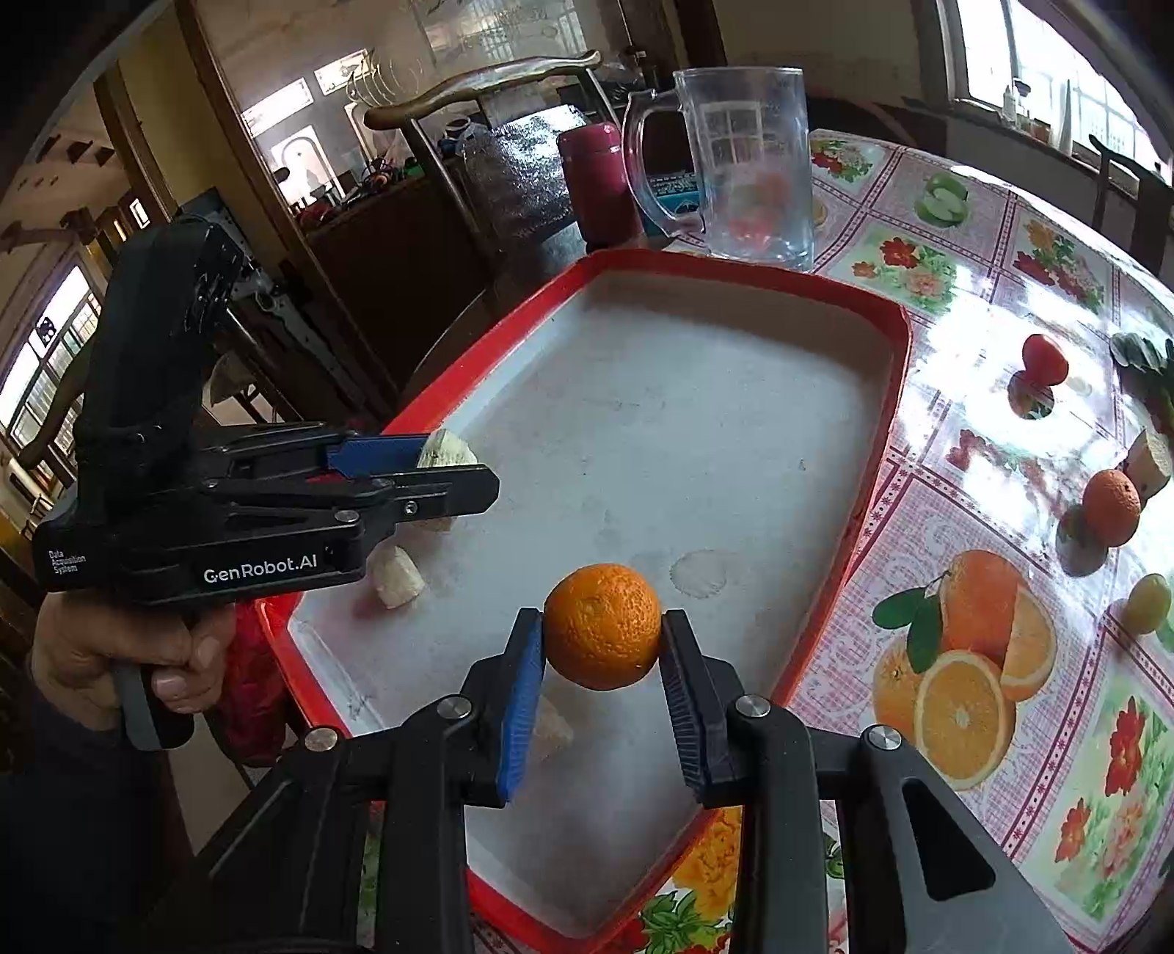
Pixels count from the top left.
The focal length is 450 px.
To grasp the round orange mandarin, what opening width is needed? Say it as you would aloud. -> Three centimetres.
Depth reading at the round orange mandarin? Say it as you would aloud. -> Eleven centimetres.
